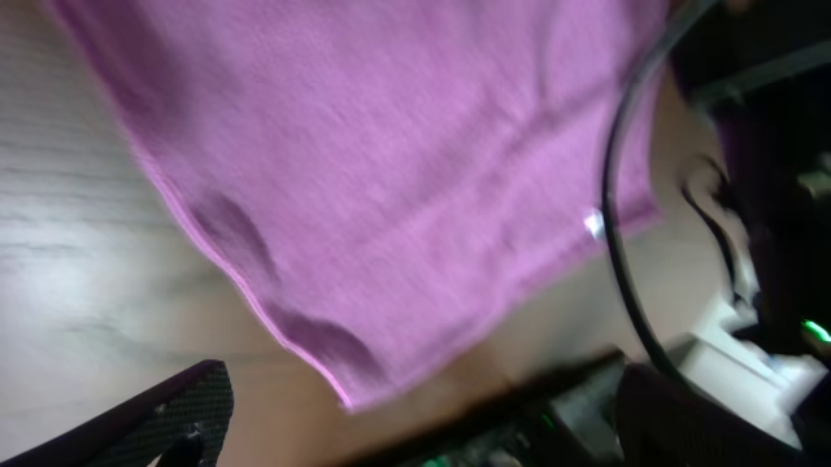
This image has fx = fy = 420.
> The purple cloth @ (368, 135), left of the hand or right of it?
left
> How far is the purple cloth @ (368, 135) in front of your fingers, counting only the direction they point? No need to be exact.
12 cm
